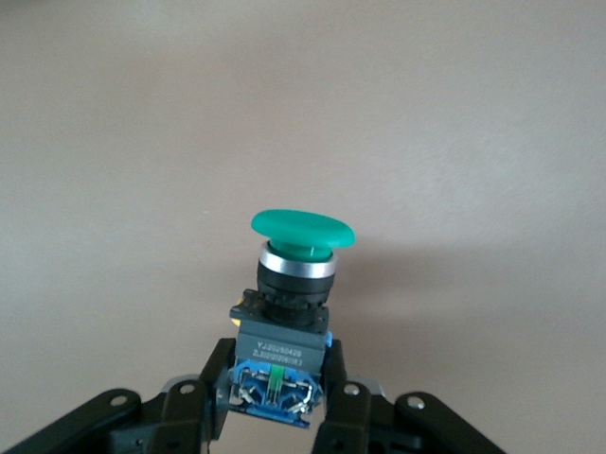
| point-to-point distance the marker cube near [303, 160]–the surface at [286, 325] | Not in frame |
| closest between the surface at [574, 276] and the green-capped push button | The green-capped push button |
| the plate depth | Can't see any plate |
| farther from lens, the surface at [414, 32] or the surface at [175, 401] | The surface at [414, 32] |
